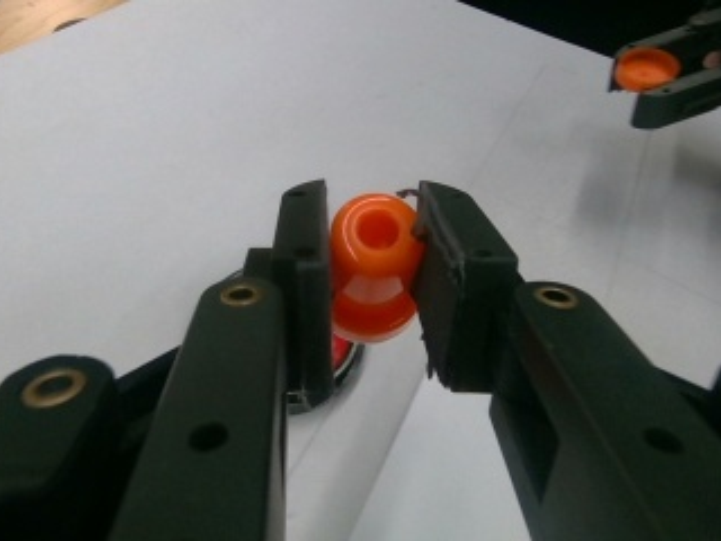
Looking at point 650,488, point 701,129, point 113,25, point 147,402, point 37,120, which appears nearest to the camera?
point 650,488

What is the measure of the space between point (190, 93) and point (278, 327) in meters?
0.281

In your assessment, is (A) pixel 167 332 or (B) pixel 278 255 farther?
(A) pixel 167 332

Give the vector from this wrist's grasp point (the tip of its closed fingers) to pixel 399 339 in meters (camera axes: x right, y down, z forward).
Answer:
(0.018, 0.035, 0.113)

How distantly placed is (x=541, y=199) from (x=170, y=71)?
25.1 cm

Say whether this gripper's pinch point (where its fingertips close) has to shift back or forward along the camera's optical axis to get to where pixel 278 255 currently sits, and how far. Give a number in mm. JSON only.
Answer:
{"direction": "back", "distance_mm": 28}

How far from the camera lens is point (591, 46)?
0.516 m

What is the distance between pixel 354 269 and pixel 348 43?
32.6 centimetres

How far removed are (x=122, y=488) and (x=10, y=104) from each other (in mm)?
295

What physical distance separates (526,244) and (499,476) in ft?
0.429

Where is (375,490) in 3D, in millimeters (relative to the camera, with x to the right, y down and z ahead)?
(5, 80, 179)

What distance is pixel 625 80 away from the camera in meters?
0.256

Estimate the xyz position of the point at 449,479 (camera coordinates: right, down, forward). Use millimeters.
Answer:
(33, 79, 186)

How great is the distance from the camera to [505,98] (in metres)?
0.367

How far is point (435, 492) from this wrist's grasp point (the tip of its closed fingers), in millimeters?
118

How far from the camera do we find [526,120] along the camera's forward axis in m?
0.353

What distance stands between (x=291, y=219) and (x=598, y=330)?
54 mm

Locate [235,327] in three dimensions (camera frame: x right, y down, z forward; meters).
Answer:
(-0.018, 0.008, 0.068)

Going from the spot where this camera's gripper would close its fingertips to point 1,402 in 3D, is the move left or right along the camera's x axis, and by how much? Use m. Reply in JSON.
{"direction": "left", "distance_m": 0.041}

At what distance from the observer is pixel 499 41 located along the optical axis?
0.424 meters

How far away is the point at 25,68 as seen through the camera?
0.954ft

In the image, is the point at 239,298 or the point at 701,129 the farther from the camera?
the point at 701,129

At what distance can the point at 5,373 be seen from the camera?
179 millimetres

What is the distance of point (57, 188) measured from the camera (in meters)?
0.238

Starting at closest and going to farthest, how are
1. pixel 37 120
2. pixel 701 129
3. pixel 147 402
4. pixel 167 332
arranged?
pixel 147 402 < pixel 167 332 < pixel 37 120 < pixel 701 129

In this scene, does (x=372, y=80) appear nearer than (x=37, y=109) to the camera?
No

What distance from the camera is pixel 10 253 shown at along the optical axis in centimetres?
21.1
